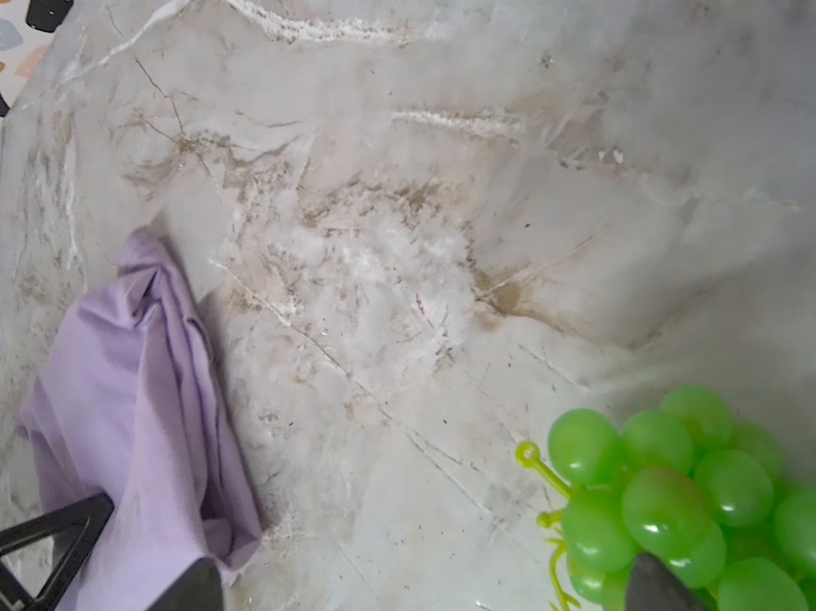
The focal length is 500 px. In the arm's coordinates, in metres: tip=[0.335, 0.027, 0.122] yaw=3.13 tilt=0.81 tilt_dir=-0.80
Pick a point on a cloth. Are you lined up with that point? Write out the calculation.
Cloth: pixel (88, 400)
Going straight down, the gripper lands at: (594, 463)
Gap right in the image ~ -0.354 m
Gap up in the image ~ -0.002 m
Image right, in the arm's axes = (cos(yaw), sin(yaw)) = (cos(3.13), sin(3.13)) = (-1.000, 0.012)
Image up, in the arm's axes = (-sin(yaw), cos(yaw)) = (-0.012, -1.000)
Move = gap right * image right + gap up * image up = -0.354 * (-1.000, 0.012) + (-0.002) * (-0.012, -1.000) = (0.354, -0.002) m
Target = tip + move = (0.335, 0.027) + (0.354, -0.002) = (0.689, 0.025) m
Length of the move = sqrt(0.354**2 + (-0.002)**2) = 0.354 m
Lined up (within 0.02 m)? 0.354 >= 0.02, so no
